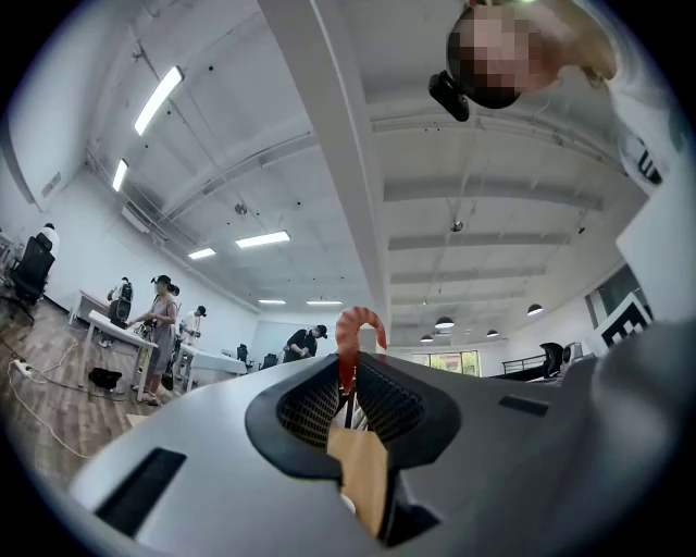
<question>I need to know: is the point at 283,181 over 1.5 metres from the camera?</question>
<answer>Yes.</answer>
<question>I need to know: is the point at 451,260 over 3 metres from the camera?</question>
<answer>Yes.</answer>
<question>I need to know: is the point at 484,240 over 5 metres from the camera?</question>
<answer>No.</answer>
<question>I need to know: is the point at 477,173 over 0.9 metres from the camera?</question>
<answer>Yes.</answer>
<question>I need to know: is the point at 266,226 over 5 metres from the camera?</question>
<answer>No.</answer>
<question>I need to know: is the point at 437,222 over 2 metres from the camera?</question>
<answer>Yes.</answer>
